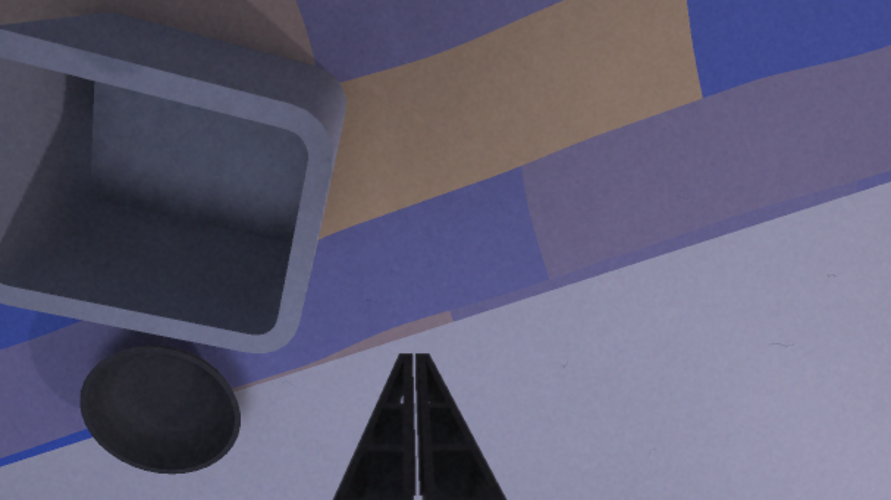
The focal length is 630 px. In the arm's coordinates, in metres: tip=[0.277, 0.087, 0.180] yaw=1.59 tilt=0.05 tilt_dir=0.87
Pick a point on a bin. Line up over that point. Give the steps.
Bin: pixel (140, 176)
Going straight down, the gripper lands at: (397, 193)
Offset right in the picture ≈ -0.113 m
Offset up in the picture ≈ 0.011 m
Picture right, in the arm's axes = (cos(yaw), sin(yaw)) = (cos(1.59), sin(1.59)) = (-0.019, 1.000)
Picture up, in the arm's axes = (-sin(yaw), cos(yaw)) = (-1.000, -0.019)
Move = offset right × picture right + offset up × picture up = -0.113 × (-0.019, 1.000) + 0.011 × (-1.000, -0.019) = (-0.009, -0.113) m
Goal = tip + move = (0.277, 0.087) + (-0.009, -0.113) = (0.268, -0.026) m
Length of the move = √((-0.009)² + (-0.113)²) = 0.113 m
Lined up already (within 0.02 m)? 0.113 ≥ 0.02, so no
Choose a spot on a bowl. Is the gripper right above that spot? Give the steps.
Bowl: pixel (160, 409)
Going straight down, the gripper lands at: (397, 193)
Offset right in the picture ≈ -0.126 m
Offset up in the picture ≈ -0.114 m
Picture right, in the arm's axes = (cos(yaw), sin(yaw)) = (cos(1.59), sin(1.59)) = (-0.019, 1.000)
Picture up, in the arm's axes = (-sin(yaw), cos(yaw)) = (-1.000, -0.019)
Move = offset right × picture right + offset up × picture up = -0.126 × (-0.019, 1.000) + (-0.114) × (-1.000, -0.019) = (0.116, -0.124) m
Goal = tip + move = (0.277, 0.087) + (0.116, -0.124) = (0.393, -0.037) m
Length of the move = √(0.116² + (-0.124)²) = 0.170 m
Lined up (within 0.02 m)? 0.170 ≥ 0.02, so no
